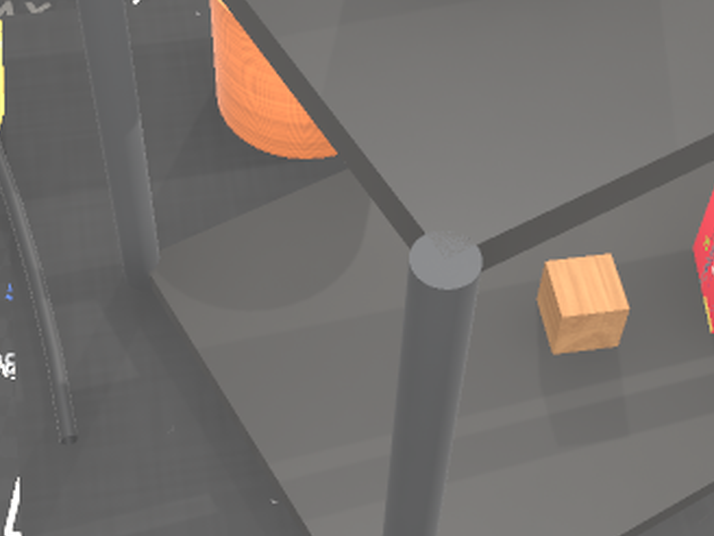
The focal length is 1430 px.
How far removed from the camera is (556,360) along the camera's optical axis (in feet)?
1.889

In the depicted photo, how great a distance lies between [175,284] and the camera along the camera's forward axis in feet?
1.945

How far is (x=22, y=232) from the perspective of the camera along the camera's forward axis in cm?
61.3

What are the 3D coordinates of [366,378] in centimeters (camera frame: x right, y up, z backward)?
(0.4, -4.4, -56.9)

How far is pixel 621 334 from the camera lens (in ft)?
1.881

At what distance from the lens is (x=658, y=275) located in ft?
1.976

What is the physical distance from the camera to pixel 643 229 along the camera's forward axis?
2.023ft

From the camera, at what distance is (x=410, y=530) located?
0.396 metres

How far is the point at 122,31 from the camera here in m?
0.488

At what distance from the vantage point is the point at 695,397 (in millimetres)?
567
